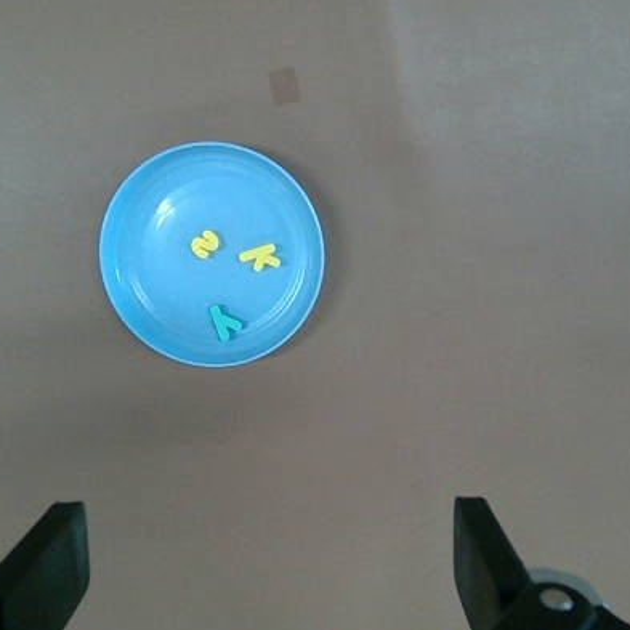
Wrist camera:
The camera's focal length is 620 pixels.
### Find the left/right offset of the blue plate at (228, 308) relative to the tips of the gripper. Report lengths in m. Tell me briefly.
Looks like 0.067 metres to the left.

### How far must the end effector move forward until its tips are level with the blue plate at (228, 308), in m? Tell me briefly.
0.405 metres forward.

